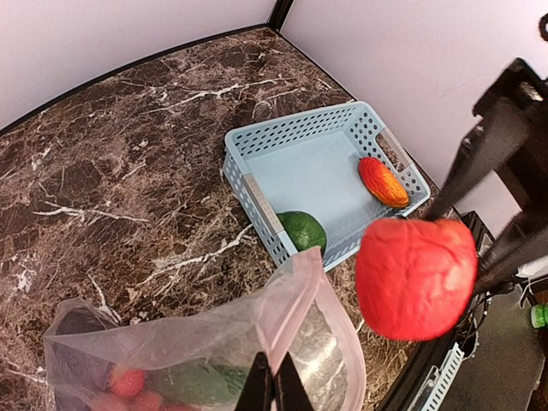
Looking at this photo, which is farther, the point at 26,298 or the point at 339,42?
the point at 339,42

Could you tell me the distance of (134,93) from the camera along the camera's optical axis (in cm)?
44.4

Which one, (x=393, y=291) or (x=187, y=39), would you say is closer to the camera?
(x=393, y=291)

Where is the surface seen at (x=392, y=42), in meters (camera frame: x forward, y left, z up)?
(0.542, -0.279, 0.366)

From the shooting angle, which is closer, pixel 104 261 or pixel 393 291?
pixel 393 291

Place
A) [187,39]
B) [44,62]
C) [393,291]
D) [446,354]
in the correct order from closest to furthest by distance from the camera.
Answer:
[393,291], [44,62], [446,354], [187,39]

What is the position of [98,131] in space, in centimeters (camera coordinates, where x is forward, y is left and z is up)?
(39.3, 26.1, 11.7)

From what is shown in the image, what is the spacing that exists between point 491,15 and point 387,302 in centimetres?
60.3

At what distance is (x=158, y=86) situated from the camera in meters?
0.466

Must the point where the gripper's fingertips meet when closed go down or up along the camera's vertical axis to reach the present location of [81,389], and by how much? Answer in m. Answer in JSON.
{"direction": "down", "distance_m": 0.156}

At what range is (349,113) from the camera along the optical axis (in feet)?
1.643

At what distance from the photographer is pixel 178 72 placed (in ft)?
1.621

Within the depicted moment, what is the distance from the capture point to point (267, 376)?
0.075 meters

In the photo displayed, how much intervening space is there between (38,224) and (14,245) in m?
0.045

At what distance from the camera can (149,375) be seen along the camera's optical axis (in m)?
0.262

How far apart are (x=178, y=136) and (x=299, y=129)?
191mm

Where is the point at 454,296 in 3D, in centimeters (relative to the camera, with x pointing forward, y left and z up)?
(11.1, -8.5, -4.1)

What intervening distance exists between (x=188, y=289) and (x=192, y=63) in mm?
420

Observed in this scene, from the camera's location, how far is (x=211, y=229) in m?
0.391

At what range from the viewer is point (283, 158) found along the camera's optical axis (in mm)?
476

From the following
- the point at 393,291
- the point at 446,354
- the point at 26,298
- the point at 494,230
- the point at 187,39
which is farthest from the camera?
the point at 494,230

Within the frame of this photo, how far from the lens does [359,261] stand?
0.135 meters

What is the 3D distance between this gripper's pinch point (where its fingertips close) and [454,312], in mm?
88

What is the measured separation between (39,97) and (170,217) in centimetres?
33.2

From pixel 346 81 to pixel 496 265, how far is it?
67.2 centimetres

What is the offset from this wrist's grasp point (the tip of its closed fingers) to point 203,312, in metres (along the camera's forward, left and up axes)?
(0.231, 0.077, -0.069)

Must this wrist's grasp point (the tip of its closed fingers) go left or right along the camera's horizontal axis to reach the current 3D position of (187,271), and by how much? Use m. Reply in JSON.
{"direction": "left", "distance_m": 0.102}
